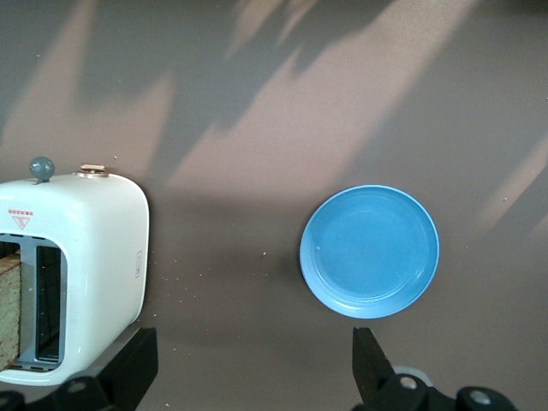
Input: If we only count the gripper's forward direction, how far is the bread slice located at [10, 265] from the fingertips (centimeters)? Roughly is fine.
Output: 17 centimeters.
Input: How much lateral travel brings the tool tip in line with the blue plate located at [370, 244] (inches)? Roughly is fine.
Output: 6 inches to the right.
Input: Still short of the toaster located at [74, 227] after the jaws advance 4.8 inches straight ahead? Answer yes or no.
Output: Yes.
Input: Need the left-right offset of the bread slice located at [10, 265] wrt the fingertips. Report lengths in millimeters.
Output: 258 millimeters to the left.
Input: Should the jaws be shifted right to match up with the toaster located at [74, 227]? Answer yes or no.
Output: No.
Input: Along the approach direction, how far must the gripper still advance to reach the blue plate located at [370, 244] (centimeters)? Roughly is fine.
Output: 33 centimeters.
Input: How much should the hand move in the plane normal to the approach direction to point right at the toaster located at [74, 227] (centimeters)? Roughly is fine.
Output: 19 centimeters to the left, then 3 centimeters up.
